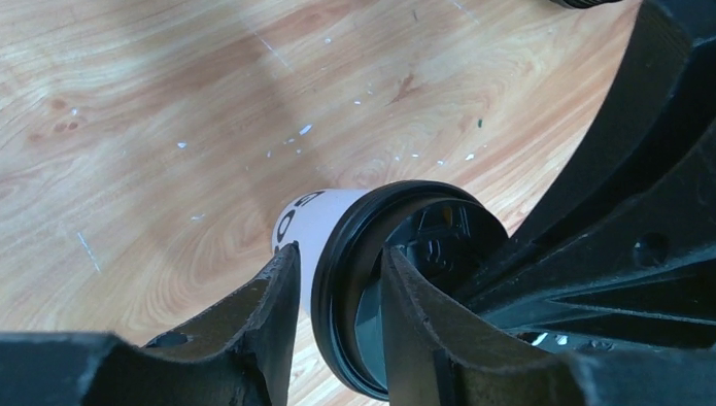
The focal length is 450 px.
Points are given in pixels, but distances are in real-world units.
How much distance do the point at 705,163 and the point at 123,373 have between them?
4.35 inches

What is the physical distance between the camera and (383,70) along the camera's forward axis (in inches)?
11.09

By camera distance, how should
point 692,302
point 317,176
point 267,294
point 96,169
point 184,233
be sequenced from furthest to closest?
point 317,176 > point 184,233 > point 96,169 > point 692,302 > point 267,294

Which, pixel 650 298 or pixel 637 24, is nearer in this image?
pixel 637 24

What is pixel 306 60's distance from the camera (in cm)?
25.8

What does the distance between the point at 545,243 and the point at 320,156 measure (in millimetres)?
157

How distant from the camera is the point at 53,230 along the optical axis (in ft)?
0.69

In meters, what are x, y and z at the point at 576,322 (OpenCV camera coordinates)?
(0.075, 0.041, 0.155)

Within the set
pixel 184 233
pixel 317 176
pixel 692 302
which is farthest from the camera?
pixel 317 176

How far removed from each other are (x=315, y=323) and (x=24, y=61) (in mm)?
180

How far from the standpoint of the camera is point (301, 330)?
0.28 metres

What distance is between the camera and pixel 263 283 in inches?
4.16

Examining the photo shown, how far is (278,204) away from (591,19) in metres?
0.29

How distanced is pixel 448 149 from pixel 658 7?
21.1 cm

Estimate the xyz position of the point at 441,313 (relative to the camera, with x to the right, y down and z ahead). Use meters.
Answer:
(0.017, 0.022, 0.091)

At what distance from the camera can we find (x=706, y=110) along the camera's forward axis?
104 mm

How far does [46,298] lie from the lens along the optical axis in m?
0.21

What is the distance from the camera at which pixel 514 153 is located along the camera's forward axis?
0.34m

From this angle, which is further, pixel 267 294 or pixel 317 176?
pixel 317 176

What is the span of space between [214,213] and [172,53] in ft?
0.28

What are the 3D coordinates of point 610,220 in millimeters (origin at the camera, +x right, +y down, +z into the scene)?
(66, 4, 118)

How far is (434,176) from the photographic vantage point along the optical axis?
0.31 meters

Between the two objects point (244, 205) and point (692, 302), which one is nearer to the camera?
point (692, 302)
